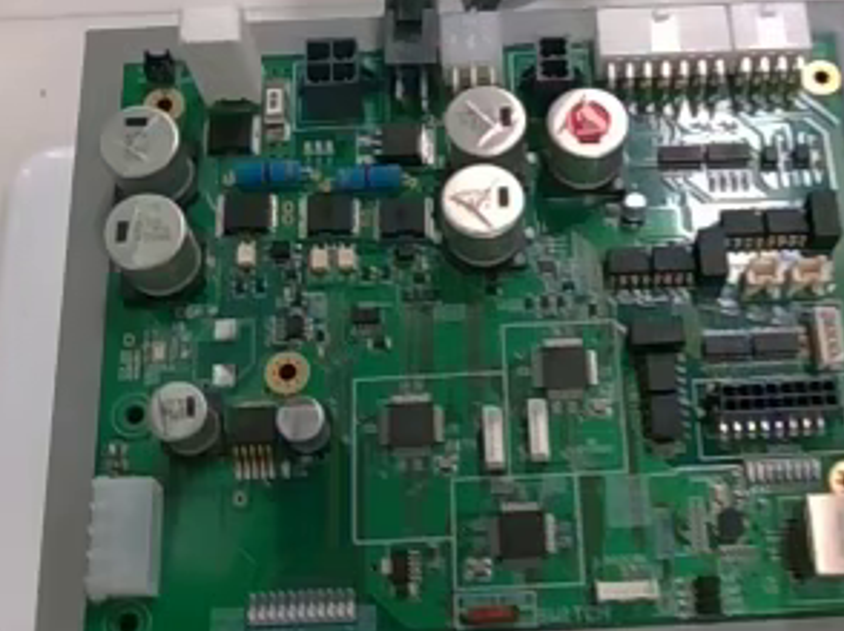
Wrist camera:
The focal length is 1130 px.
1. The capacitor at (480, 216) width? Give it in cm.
approximately 1.8 cm
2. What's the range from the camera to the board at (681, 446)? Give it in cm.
approximately 24.1 cm
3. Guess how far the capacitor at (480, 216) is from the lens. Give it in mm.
approximately 240 mm
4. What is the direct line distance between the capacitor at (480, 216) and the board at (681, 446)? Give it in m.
approximately 0.065 m
